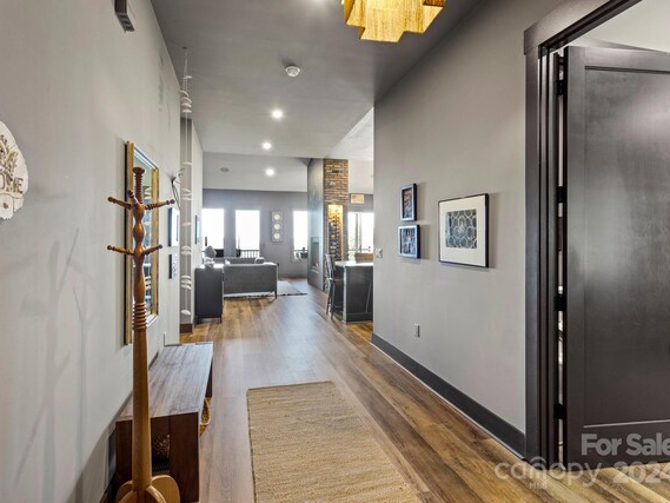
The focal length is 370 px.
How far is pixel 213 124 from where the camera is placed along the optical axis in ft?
17.4

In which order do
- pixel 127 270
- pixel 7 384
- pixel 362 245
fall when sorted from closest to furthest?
pixel 7 384 → pixel 127 270 → pixel 362 245

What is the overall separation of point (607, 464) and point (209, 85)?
4616mm

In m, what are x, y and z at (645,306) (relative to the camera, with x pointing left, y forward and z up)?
(-1.84, 2.22, -0.33)

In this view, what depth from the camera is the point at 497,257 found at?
2511 millimetres

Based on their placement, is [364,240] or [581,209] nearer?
[581,209]

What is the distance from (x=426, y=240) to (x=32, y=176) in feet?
9.49

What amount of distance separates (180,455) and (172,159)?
2682mm

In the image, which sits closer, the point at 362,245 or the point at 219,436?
the point at 219,436

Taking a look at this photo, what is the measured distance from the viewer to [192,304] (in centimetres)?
546

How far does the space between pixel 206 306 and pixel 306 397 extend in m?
3.27

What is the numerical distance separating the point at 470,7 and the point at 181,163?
3.43 m

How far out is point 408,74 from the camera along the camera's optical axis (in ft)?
12.2

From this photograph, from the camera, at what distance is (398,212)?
3.95m

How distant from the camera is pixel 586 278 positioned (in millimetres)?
2156

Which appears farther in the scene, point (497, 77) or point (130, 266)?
point (497, 77)

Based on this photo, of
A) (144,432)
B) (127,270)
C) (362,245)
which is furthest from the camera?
(362,245)

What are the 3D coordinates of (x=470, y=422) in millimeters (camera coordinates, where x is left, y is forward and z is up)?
(-985, 2700, -1246)

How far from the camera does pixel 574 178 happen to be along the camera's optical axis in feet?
6.98

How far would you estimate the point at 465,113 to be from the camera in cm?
283

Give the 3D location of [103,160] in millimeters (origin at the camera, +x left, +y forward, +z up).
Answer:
(1115, 1731, 435)

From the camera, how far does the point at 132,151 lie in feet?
6.74

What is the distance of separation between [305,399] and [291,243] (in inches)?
414
